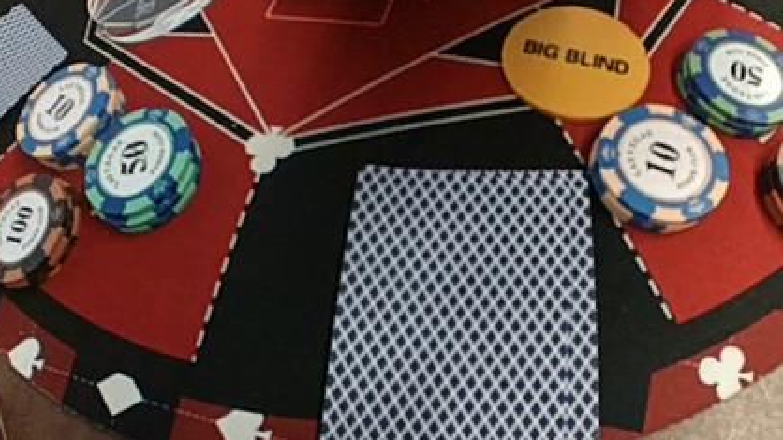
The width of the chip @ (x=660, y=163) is 1.6 in.
